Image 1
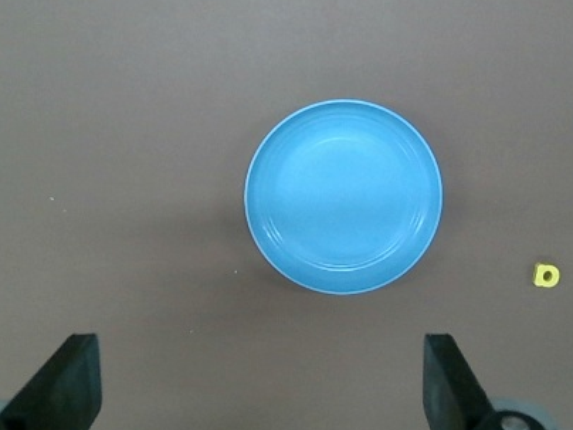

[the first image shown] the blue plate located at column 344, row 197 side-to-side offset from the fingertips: 57 mm to the right
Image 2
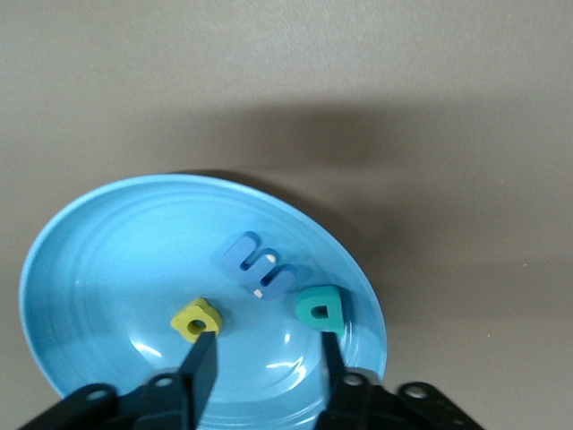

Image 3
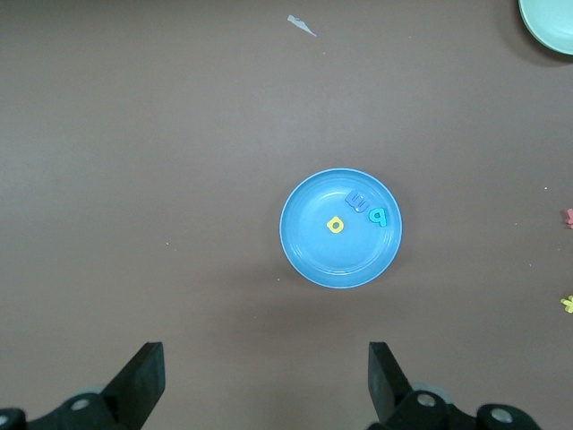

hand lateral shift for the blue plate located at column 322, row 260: 66 mm to the right
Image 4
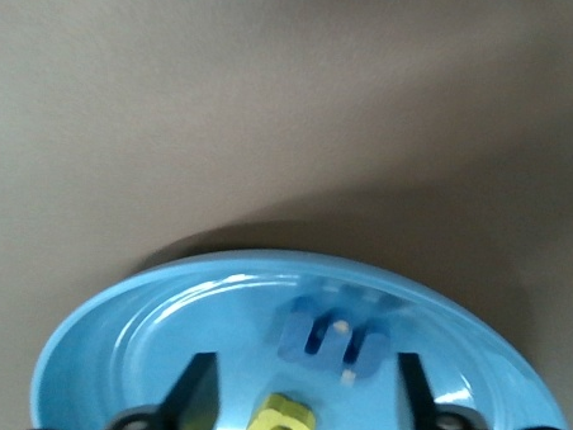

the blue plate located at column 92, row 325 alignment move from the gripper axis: 72 mm to the left and 17 mm up
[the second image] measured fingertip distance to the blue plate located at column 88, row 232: 110 mm
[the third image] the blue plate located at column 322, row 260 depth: 586 mm
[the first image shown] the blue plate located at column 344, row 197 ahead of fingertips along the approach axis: 400 mm
